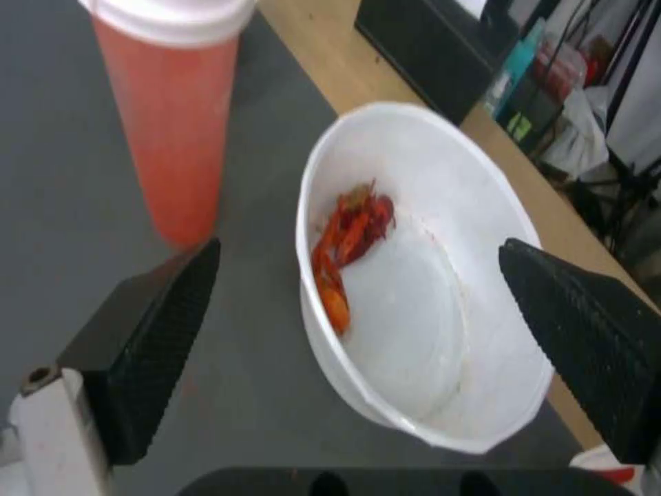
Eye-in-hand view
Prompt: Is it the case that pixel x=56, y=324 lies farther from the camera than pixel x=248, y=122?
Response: Nope

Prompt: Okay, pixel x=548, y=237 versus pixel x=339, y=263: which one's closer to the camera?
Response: Pretty sure it's pixel x=339, y=263.

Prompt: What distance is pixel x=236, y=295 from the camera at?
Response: That's 304 mm.

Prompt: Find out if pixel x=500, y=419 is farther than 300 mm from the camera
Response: Nope

